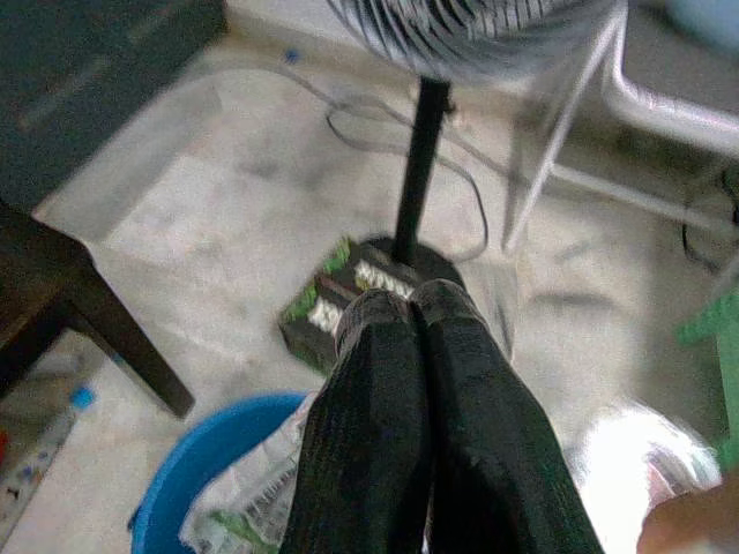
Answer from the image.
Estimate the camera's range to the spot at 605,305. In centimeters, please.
Around 92.9 cm
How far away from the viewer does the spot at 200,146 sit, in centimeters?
Around 105.0 cm
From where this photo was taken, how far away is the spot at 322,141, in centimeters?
Around 108.5 cm
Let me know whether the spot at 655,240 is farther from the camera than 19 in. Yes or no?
Yes
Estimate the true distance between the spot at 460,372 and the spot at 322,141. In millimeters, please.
Around 1076 mm
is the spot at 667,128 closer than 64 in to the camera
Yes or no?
Yes
